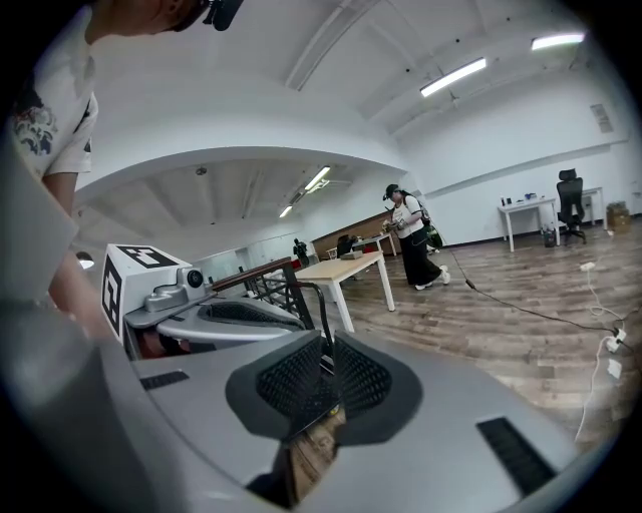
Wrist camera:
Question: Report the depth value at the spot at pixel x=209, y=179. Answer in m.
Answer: 3.178 m

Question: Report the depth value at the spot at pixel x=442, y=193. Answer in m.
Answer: 2.971 m

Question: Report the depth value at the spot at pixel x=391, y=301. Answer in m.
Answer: 1.714 m

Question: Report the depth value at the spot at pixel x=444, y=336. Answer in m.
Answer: 0.995 m

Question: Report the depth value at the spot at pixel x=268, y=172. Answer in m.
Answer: 3.847 m

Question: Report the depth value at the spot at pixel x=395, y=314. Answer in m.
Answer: 1.637 m

